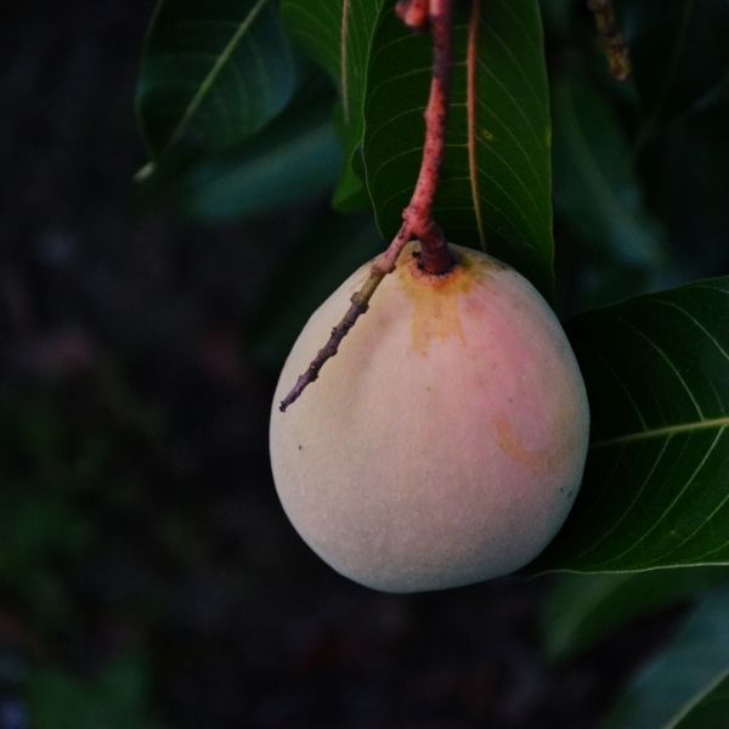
need width of the unripe mango at pixel 433,429
I need it in mm. No need to be exact. Answer: Around 85 millimetres across.
Let me know the length of the small branch at pixel 351,315. I need it in mm. No need to be exact. Answer: Roughly 57 millimetres.
What depth would a depth sensor at the camera report for the unripe mango at pixel 433,429, in mm? No need to be exact. Answer: 470 millimetres.
